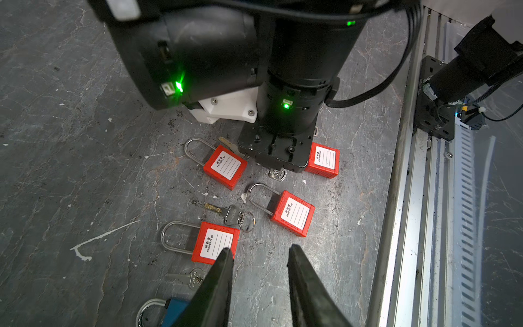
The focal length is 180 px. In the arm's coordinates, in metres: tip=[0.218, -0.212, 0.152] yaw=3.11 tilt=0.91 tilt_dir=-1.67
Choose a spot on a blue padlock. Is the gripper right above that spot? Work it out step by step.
Blue padlock: at (175, 308)
Where the gripper would land: (247, 253)
Gap right in the picture ≈ -0.073 m
Gap up in the picture ≈ -0.045 m
Picture right, in the arm's axes = (cos(yaw), sin(yaw)) = (cos(3.11), sin(3.11)) = (-1.000, 0.032)
Picture up, in the arm's axes = (-sin(yaw), cos(yaw)) = (-0.032, -1.000)
Move = gap right × picture right + gap up × picture up = -0.073 × (-1.000, 0.032) + (-0.045) × (-0.032, -1.000) = (0.074, 0.043) m
Goal = tip + move = (0.218, -0.212) + (0.074, 0.043) = (0.292, -0.169) m
Distance to move = √(0.074² + 0.043²) = 0.086 m
Lined up (within 0.02 m)? 0.086 ≥ 0.02, so no
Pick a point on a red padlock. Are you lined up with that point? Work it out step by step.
Red padlock: at (215, 243)
Where the gripper would land: (247, 253)
Gap right in the picture ≈ -0.037 m
Gap up in the picture ≈ 0.010 m
Picture right, in the arm's axes = (cos(yaw), sin(yaw)) = (cos(3.11), sin(3.11)) = (-1.000, 0.032)
Picture up, in the arm's axes = (-sin(yaw), cos(yaw)) = (-0.032, -1.000)
Move = gap right × picture right + gap up × picture up = -0.037 × (-1.000, 0.032) + 0.010 × (-0.032, -1.000) = (0.037, -0.011) m
Goal = tip + move = (0.218, -0.212) + (0.037, -0.011) = (0.255, -0.223) m
Distance to move = √(0.037² + (-0.011)²) = 0.039 m
Lined up (within 0.02 m)? 0.039 ≥ 0.02, so no
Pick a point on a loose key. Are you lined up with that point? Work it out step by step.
Loose key: at (189, 278)
Where the gripper would land: (247, 253)
Gap right in the picture ≈ -0.065 m
Gap up in the picture ≈ -0.023 m
Picture right, in the arm's axes = (cos(yaw), sin(yaw)) = (cos(3.11), sin(3.11)) = (-1.000, 0.032)
Picture up, in the arm's axes = (-sin(yaw), cos(yaw)) = (-0.032, -1.000)
Move = gap right × picture right + gap up × picture up = -0.065 × (-1.000, 0.032) + (-0.023) × (-0.032, -1.000) = (0.066, 0.021) m
Goal = tip + move = (0.218, -0.212) + (0.066, 0.021) = (0.284, -0.191) m
Distance to move = √(0.066² + 0.021²) = 0.069 m
Lined up (within 0.02 m)? 0.069 ≥ 0.02, so no
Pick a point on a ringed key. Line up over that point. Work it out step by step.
Ringed key: at (230, 215)
Where the gripper would land: (247, 253)
Gap right in the picture ≈ -0.024 m
Gap up in the picture ≈ 0.040 m
Picture right, in the arm's axes = (cos(yaw), sin(yaw)) = (cos(3.11), sin(3.11)) = (-1.000, 0.032)
Picture up, in the arm's axes = (-sin(yaw), cos(yaw)) = (-0.032, -1.000)
Move = gap right × picture right + gap up × picture up = -0.024 × (-1.000, 0.032) + 0.040 × (-0.032, -1.000) = (0.023, -0.041) m
Goal = tip + move = (0.218, -0.212) + (0.023, -0.041) = (0.241, -0.253) m
Distance to move = √(0.023² + (-0.041)²) = 0.047 m
Lined up before moving (within 0.02 m)? 0.047 ≥ 0.02, so no
